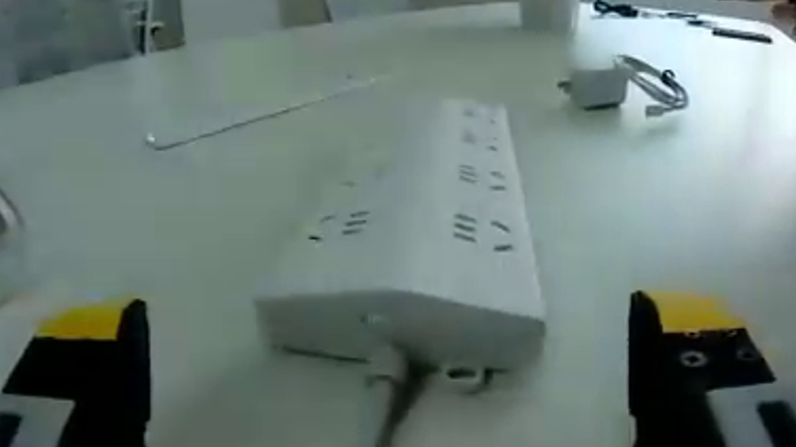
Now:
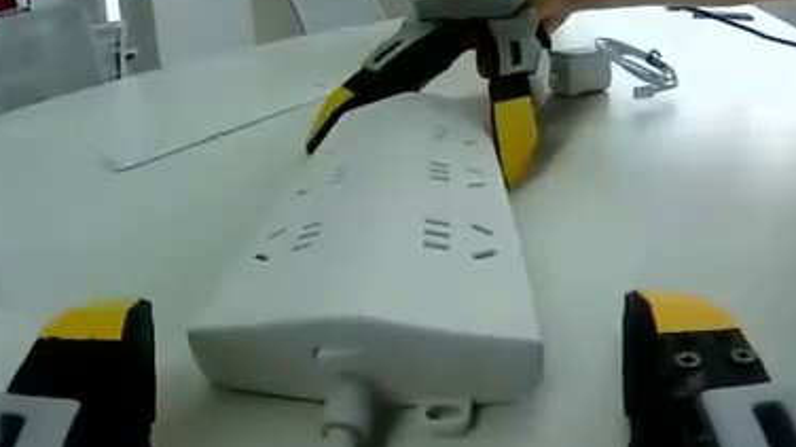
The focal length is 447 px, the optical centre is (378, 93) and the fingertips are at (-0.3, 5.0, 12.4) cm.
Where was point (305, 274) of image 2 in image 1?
[355, 254]
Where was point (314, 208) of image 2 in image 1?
[360, 199]
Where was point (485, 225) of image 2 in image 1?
[505, 223]
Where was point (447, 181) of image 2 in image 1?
[474, 182]
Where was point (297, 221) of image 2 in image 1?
[345, 209]
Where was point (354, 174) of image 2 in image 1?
[395, 170]
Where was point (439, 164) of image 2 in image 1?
[467, 166]
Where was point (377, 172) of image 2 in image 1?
[414, 169]
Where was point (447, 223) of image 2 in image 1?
[473, 219]
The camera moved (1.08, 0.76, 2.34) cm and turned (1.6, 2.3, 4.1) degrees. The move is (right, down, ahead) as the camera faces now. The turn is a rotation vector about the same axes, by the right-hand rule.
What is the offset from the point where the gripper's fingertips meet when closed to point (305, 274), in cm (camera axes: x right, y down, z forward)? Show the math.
In image 1: (355, 254)
Lens distortion: too large to triangulate
Estimated depth: about 10.6 cm
Right of the camera: about -1.8 cm
Down from the camera: about 4.6 cm
From the fingertips = (right, down, depth) - fingertips = (-1.8, 4.6, 10.6) - (-0.3, 5.0, 12.4) = (-1.5, -0.4, -1.8) cm
Between the fingers? yes
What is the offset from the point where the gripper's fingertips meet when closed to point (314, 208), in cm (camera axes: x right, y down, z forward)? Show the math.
In image 1: (360, 199)
Lens distortion: small
Without the rotation = (360, 199) rotated by (-1.6, -2.3, -4.1) degrees = (350, 214)
Disparity in x = 350 - 314 = 36 px
Pixels from centre = 350 - 378 = -28 px
Depth = (focal length * move right - pixels from centre * move ahead) / disparity = (447 * 1.08 - (-28) * 2.34) / 36 = (482.76 - (-65.52)) / 36 = 548.28 / 36 = 15.2 cm
Right of the camera = (x - centre x) * depth / focal length = (314 - 378) * 15.2 / 447 = -2.2 cm
Down from the camera = (y - centre y) * depth / focal length = (208 - 93) * 15.2 / 447 = 3.9 cm
From the fingertips = (right, down, depth) - fingertips = (-2.2, 3.9, 15.2) - (-0.3, 5.0, 12.4) = (-1.9, -1.1, 2.8) cm
Between the fingers? no
